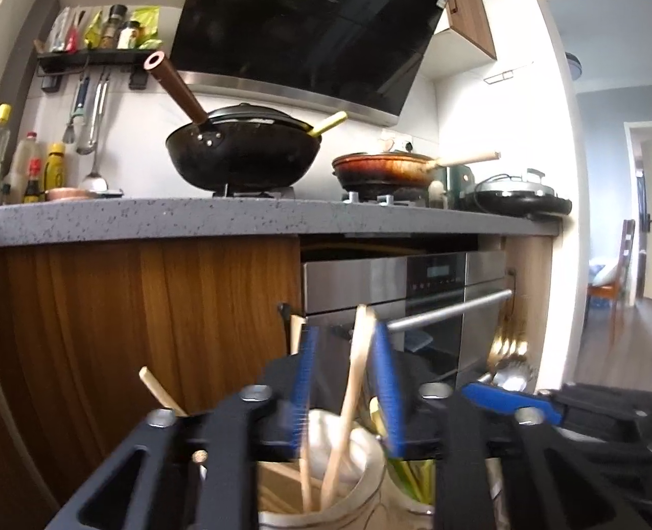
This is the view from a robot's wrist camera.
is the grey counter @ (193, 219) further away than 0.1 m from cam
Yes
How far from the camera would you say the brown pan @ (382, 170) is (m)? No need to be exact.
0.80 m
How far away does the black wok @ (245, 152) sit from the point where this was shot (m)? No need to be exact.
0.55 m
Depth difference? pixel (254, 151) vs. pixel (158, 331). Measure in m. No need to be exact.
0.21 m
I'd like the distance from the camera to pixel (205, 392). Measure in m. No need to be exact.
0.38 m
